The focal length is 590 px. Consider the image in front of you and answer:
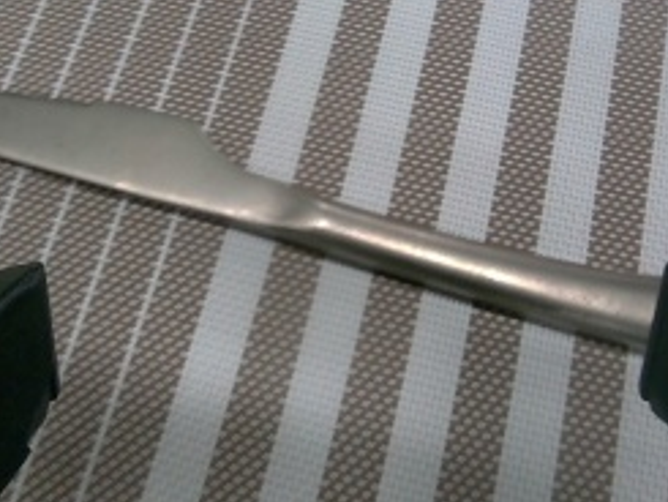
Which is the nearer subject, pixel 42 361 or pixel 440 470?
pixel 42 361

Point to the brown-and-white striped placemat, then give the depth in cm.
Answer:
(475, 69), 14.6 cm

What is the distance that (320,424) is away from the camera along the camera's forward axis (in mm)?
122

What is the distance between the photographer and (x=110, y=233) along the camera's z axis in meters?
0.129

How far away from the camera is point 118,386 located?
121 mm

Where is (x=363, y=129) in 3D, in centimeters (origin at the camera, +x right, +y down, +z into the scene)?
(0.7, -2.8, 14.0)

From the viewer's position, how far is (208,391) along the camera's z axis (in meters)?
0.122

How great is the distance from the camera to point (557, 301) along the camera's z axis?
131 millimetres

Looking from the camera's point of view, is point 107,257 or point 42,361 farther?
point 107,257

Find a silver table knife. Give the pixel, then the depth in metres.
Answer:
(233, 192), 0.132 metres

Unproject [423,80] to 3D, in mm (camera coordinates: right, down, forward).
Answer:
(21, -41, 144)

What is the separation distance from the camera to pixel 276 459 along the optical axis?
119mm

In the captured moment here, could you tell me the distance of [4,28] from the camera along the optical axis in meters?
0.141

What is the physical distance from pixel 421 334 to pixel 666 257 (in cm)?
5.8

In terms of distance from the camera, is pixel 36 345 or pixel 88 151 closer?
pixel 36 345

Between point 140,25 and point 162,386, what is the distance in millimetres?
88

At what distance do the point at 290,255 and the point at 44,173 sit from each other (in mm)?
60

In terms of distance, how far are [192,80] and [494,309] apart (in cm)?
8.8

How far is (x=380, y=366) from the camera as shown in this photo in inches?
4.95
